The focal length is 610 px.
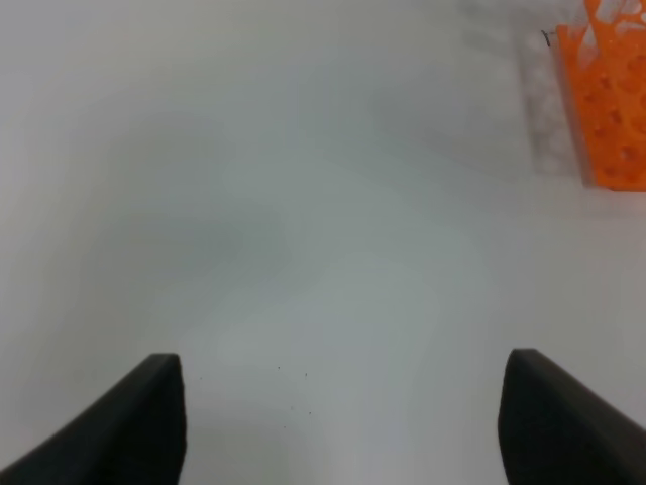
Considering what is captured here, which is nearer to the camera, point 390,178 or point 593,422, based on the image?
point 593,422

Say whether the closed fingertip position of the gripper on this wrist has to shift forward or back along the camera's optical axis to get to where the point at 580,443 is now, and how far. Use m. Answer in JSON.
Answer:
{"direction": "back", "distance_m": 0.033}

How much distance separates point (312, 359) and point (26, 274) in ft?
0.612

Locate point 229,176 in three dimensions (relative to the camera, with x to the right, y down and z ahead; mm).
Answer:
(-69, -49, 427)

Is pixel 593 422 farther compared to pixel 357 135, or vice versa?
pixel 357 135

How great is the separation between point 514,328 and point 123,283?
9.75 inches

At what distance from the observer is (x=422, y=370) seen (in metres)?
0.372

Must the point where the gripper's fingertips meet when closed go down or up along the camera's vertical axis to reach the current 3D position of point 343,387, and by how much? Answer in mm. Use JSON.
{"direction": "down", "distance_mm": 54}

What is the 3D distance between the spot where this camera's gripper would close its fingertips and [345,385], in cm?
24.7

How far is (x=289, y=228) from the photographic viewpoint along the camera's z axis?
41.1 cm

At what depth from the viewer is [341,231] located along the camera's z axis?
0.412 meters

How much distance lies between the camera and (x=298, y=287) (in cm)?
39.2

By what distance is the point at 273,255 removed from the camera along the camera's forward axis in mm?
401

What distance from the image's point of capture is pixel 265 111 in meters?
0.453

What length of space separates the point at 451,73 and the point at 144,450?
1.422ft

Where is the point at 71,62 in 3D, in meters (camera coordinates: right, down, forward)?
(-0.194, -0.139, 0.466)

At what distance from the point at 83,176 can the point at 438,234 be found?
9.65 inches

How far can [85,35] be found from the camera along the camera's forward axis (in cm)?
47.9

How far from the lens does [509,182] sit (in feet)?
1.433

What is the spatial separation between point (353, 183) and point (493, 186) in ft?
0.324

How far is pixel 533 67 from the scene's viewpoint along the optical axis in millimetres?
488

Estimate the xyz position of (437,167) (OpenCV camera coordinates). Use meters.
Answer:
(0.078, -0.057, 0.439)

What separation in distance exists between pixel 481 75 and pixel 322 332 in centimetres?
24.6

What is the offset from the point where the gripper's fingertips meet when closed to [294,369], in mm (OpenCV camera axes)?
(-24, 44, 244)

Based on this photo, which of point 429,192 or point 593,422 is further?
point 429,192
